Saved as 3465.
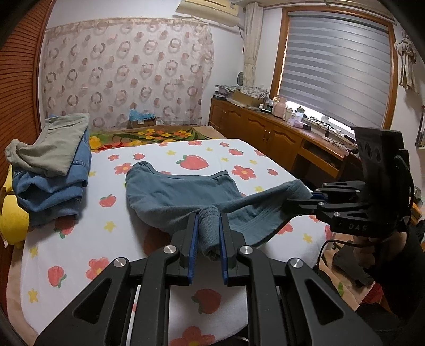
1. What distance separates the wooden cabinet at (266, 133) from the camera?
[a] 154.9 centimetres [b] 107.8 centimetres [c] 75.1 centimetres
[a] 154.9 centimetres
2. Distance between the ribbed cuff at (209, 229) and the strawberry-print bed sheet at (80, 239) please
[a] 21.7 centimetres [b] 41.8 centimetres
[a] 21.7 centimetres
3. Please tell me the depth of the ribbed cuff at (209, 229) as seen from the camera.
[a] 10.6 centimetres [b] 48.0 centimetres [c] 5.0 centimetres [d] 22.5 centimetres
[a] 10.6 centimetres
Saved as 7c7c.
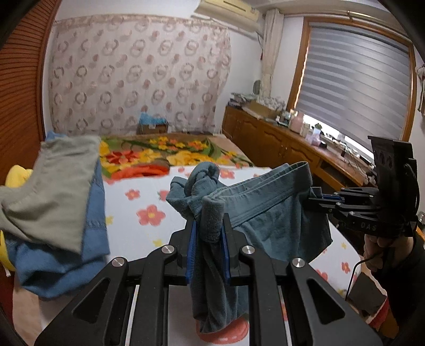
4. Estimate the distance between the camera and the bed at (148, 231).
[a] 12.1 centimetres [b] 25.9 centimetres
[b] 25.9 centimetres
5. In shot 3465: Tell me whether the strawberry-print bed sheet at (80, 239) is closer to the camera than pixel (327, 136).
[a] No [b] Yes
[b] Yes
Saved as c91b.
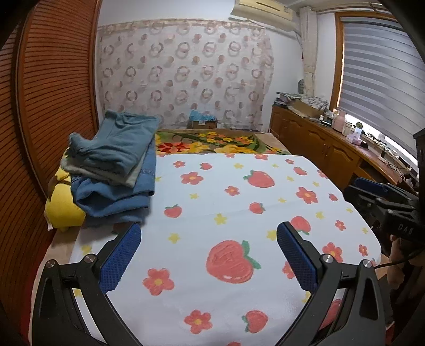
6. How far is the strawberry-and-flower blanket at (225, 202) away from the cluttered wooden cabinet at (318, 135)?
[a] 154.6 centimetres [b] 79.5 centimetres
[a] 154.6 centimetres
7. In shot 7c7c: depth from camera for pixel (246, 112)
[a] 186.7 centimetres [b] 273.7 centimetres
[a] 186.7 centimetres
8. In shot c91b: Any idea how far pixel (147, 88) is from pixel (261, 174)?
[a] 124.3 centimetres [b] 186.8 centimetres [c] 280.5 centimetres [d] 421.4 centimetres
[b] 186.8 centimetres
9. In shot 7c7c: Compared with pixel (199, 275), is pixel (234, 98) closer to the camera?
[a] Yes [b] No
[b] No
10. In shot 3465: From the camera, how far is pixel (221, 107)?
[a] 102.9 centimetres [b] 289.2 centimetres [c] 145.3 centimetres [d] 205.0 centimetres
[d] 205.0 centimetres
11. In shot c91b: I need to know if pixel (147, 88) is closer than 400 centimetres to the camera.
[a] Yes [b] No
[a] Yes
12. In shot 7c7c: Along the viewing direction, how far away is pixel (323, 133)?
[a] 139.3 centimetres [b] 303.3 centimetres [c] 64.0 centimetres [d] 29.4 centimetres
[a] 139.3 centimetres
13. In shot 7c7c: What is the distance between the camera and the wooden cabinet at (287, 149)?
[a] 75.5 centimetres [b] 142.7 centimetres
[b] 142.7 centimetres
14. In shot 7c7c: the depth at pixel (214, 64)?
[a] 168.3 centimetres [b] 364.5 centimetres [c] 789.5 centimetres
[a] 168.3 centimetres
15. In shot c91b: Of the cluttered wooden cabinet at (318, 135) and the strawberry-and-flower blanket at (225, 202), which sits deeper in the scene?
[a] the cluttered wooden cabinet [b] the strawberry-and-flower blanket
[a] the cluttered wooden cabinet
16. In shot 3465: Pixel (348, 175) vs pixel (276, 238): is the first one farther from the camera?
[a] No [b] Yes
[b] Yes
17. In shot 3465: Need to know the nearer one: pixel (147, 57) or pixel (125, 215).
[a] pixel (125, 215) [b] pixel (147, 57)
[a] pixel (125, 215)
